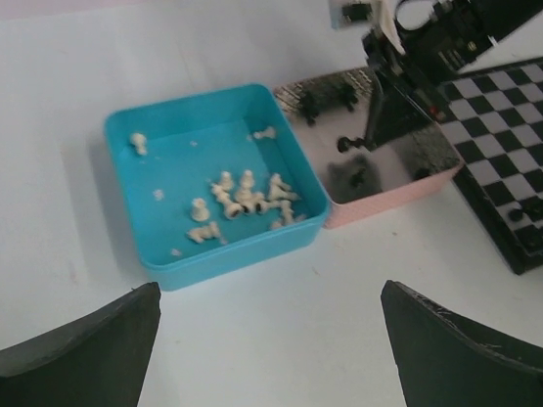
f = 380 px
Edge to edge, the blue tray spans 20 centimetres.
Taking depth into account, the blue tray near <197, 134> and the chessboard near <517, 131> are 42 centimetres apart.
